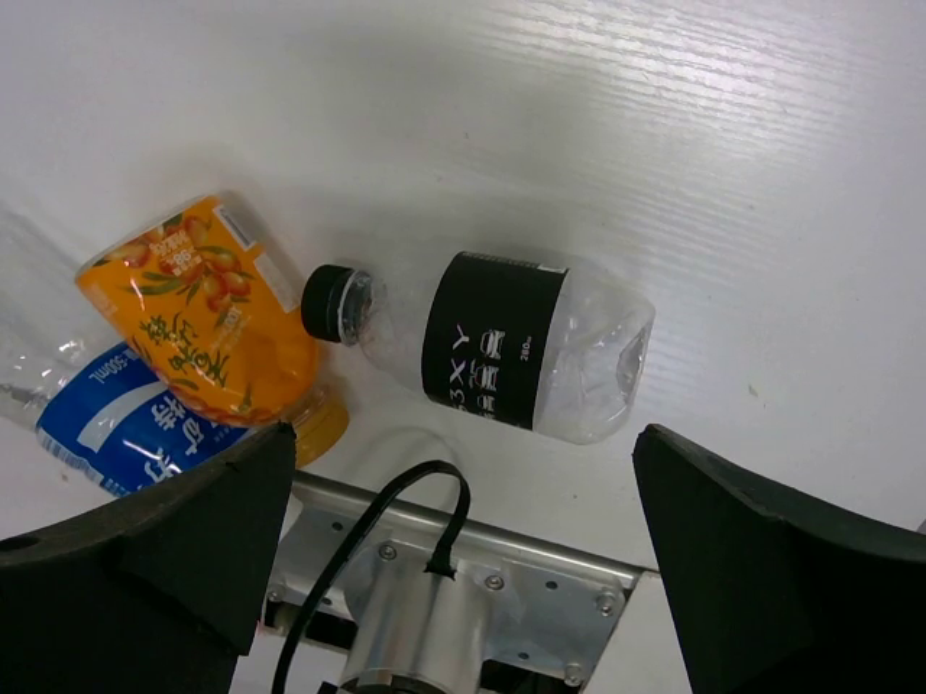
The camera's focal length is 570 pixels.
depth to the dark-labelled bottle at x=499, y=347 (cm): 20
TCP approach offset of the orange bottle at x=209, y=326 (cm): 7
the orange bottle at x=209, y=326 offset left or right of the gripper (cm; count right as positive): -10
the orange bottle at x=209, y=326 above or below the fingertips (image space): above
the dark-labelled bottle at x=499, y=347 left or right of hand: right
